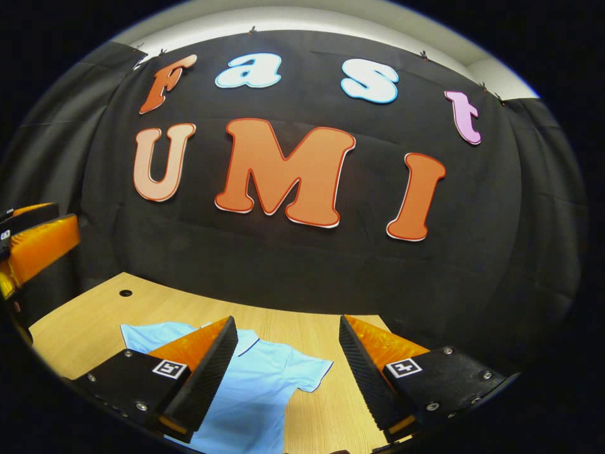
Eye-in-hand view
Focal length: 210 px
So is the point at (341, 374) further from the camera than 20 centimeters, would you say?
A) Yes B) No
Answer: A
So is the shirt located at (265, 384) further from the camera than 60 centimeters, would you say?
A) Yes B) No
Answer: B
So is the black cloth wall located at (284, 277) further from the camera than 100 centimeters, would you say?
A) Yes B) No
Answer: B
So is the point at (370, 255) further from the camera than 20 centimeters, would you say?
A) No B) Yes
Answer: B
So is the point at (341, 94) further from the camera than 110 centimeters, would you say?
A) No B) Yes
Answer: A
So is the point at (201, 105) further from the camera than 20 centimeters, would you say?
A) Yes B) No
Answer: A
